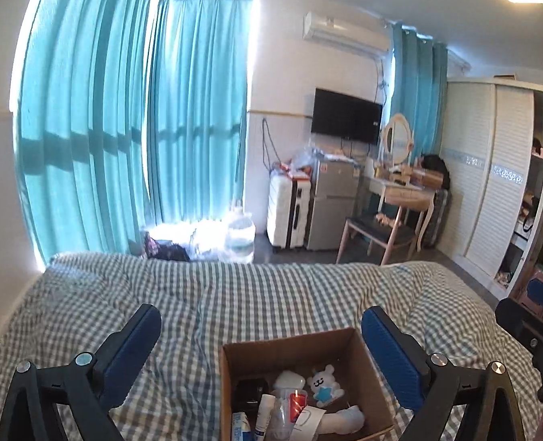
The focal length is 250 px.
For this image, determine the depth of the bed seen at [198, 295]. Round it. 22 in
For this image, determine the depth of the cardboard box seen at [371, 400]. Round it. 11 in
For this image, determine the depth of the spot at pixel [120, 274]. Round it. 23 in
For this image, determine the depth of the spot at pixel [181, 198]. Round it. 91 in
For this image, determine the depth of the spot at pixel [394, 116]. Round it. 85 in
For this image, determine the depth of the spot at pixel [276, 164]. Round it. 87 in
